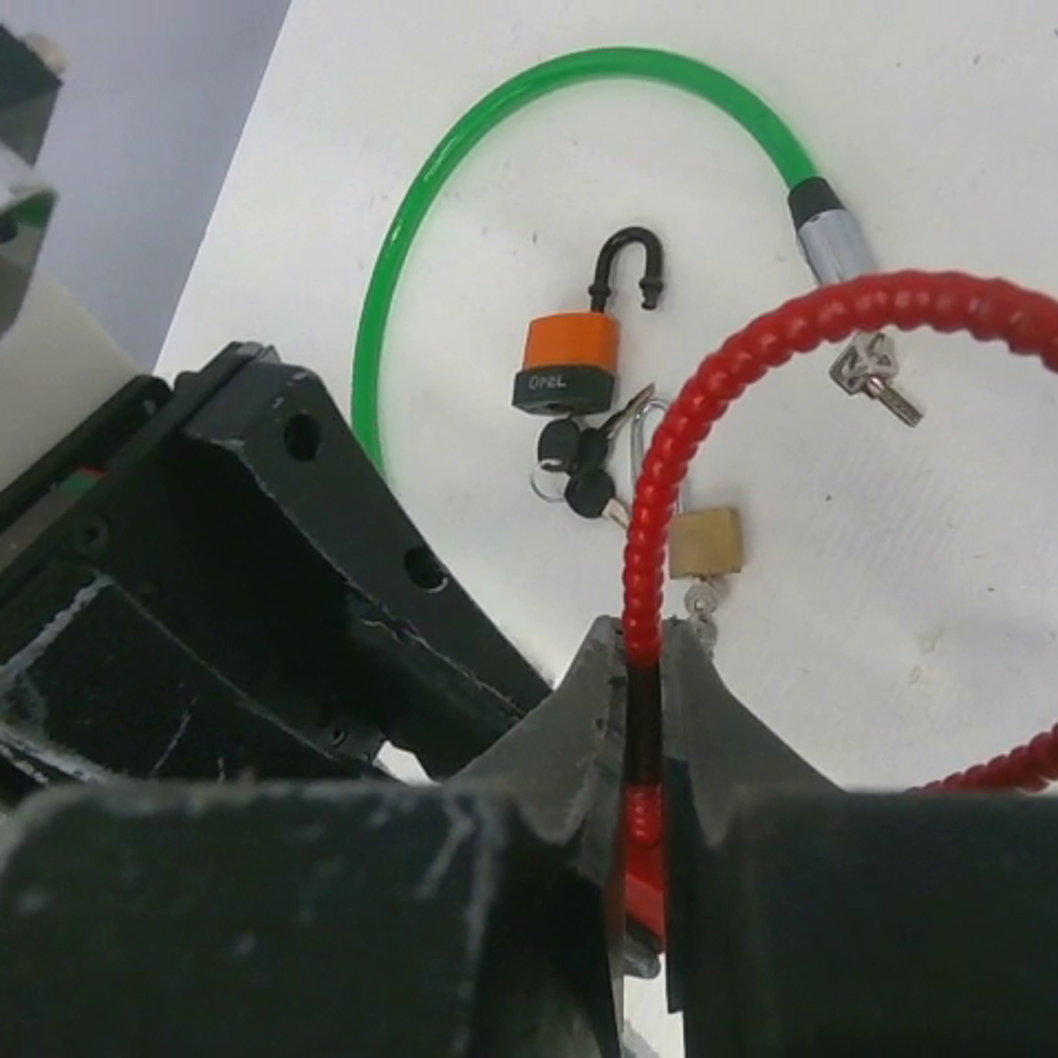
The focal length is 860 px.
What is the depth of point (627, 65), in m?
0.387
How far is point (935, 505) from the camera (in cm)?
30.5
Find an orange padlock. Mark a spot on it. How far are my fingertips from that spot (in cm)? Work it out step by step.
Where the fingertips would meet: at (647, 636), depth ≈ 14.9 cm
Orange padlock: at (567, 375), depth ≈ 36.9 cm
Ahead = object depth − fingertip depth = 36.9 − 14.9 = 22.0 cm
Right of the fingertips ≈ -3.6 cm
Down from the fingertips ≈ -8.6 cm
Total distance = √(ahead² + right² + down²) = √(22.0² + (-3.6)² + (-8.6)²) = 23.9 cm
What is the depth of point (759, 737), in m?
0.092
